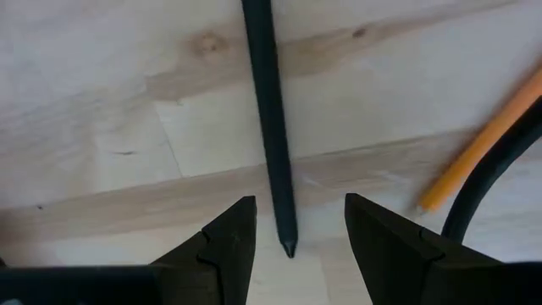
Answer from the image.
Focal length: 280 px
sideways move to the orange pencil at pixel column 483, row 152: 8.1 cm right.
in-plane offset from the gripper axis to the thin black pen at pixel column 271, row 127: 1.1 cm left and 2.6 cm up.
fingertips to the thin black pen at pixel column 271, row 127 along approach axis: 2.1 cm.
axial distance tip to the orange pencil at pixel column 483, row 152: 1.5 cm.
